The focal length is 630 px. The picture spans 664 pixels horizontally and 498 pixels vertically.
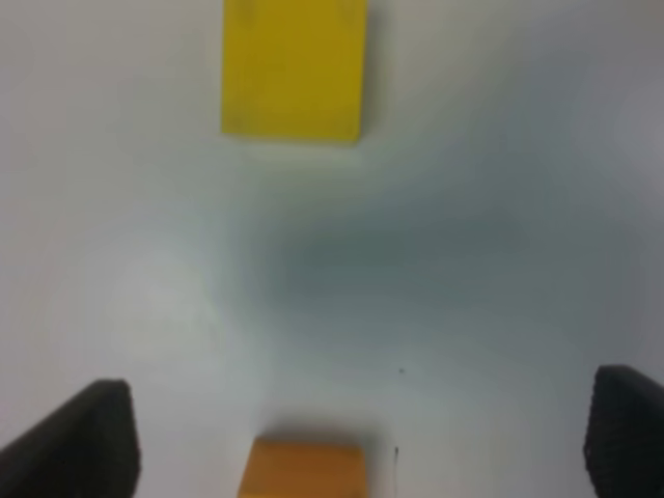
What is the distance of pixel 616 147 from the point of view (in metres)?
0.221

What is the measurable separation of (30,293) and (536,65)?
0.191 metres

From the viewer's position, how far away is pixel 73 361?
222mm

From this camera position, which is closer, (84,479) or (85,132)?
(84,479)

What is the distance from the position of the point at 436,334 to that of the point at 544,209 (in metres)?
0.058

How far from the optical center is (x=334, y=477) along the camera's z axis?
0.204 metres

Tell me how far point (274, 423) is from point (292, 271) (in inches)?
2.15

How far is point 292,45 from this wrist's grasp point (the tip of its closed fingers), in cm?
10.2

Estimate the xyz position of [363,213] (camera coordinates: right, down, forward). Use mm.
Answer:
(10, -13, 221)

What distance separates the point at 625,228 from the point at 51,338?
20.3cm

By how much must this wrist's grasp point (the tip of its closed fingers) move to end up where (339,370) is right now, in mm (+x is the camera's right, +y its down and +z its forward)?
(-1, 13, 104)

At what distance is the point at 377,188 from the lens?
0.220m

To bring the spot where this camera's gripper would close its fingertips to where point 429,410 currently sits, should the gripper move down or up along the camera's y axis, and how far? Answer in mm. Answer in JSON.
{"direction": "down", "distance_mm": 27}

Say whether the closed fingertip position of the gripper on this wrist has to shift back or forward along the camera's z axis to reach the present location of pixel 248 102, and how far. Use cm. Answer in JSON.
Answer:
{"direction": "forward", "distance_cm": 5.4}

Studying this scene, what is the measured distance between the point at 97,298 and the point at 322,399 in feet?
0.283

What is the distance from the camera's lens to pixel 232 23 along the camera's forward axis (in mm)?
173

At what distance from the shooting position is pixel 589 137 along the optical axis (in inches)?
8.69

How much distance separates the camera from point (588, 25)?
0.218m

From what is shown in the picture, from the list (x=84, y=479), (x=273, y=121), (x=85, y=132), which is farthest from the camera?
(x=85, y=132)

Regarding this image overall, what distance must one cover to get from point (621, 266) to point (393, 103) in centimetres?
9.8

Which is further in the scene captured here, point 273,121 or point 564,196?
point 564,196

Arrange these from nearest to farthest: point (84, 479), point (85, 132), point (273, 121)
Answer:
point (84, 479) → point (273, 121) → point (85, 132)

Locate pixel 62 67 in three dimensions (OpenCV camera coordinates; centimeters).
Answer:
(-9.2, -6.2, 21.6)

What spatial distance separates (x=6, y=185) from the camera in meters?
0.218

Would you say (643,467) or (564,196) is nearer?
(643,467)

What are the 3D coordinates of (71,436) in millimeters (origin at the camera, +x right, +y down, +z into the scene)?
(-39, 28, 95)

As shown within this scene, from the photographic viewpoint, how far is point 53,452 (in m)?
0.091
